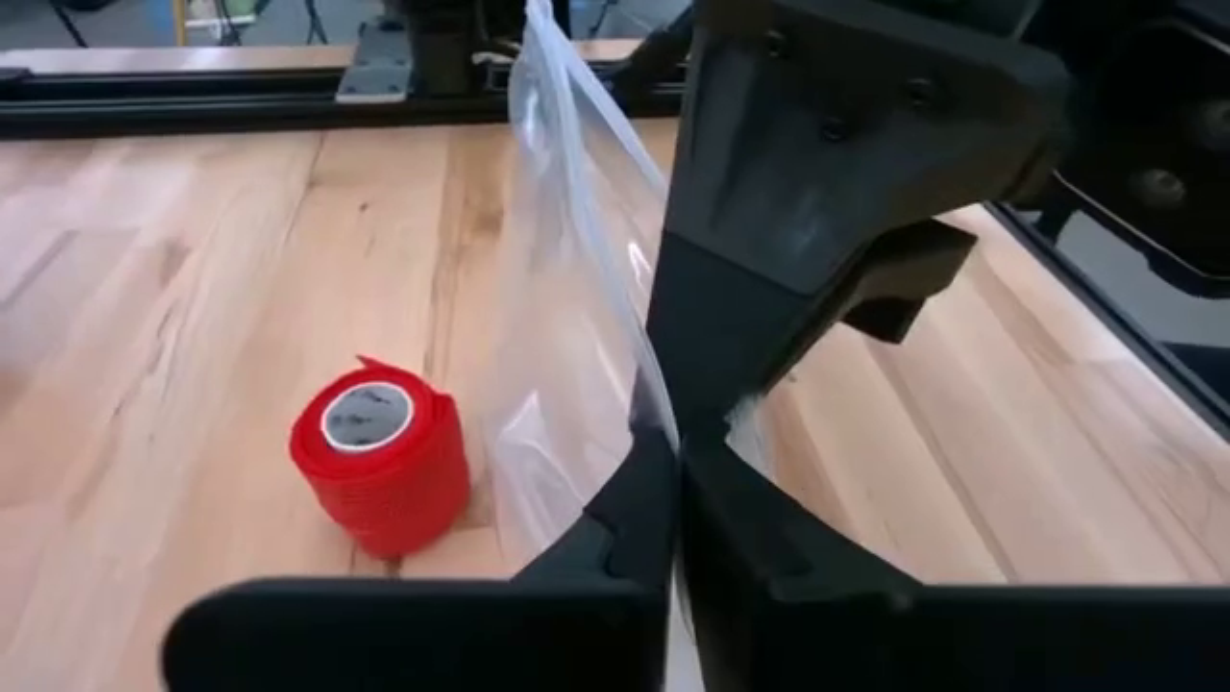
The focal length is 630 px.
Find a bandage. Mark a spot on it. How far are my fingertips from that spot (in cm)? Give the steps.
Where the fingertips would meet: pixel (677, 461), depth ≈ 11.0 cm
Bandage: pixel (381, 456), depth ≈ 20.5 cm
Forward = object depth - fingertip depth = 20.5 - 11.0 = 9.5 cm
Right of the fingertips ≈ -8.9 cm
Down from the fingertips ≈ 1.5 cm
Distance = sqrt(forward^2 + right^2 + down^2) = sqrt(9.5^2 + (-8.9)^2 + 1.5^2) = 13.1 cm
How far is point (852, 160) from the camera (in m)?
0.101
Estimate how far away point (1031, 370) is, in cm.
31.5
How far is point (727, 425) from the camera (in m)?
0.105
